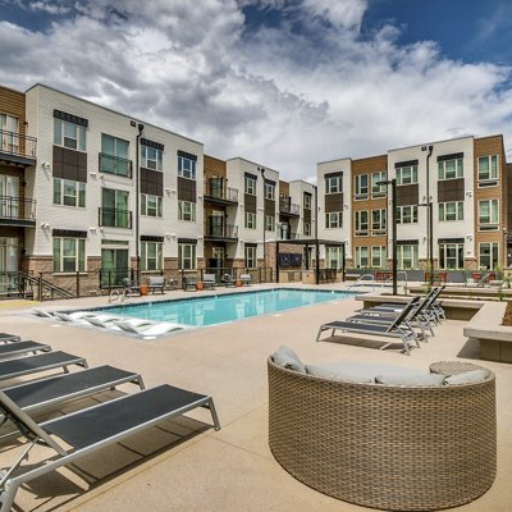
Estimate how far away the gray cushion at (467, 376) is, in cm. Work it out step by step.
Opposite edges: (444, 382), (490, 374)
Real size: about 34.7 cm
Size in the image = sqrt((490 - 444)^2 + (382 - 374)^2) = 47 px
Focal length: about 370 px
Distance = focal length * real size / size in the image = 370 * 34.7 / 47 = 273.2 cm
